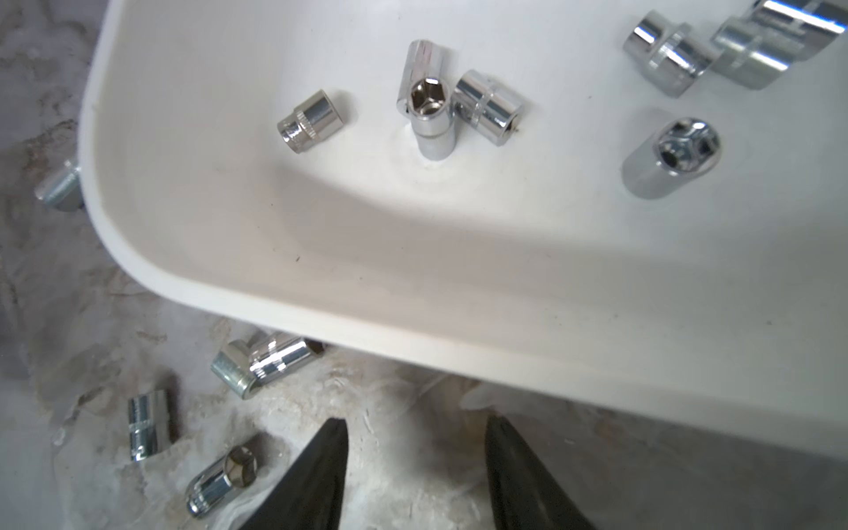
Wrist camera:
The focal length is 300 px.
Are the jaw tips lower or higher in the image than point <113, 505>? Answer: Higher.
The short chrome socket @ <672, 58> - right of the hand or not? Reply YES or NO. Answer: YES.
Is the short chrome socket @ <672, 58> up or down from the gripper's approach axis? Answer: Up.
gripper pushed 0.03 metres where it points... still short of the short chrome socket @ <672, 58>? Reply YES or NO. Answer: YES.
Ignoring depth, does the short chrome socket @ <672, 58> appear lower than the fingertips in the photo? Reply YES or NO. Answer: NO.
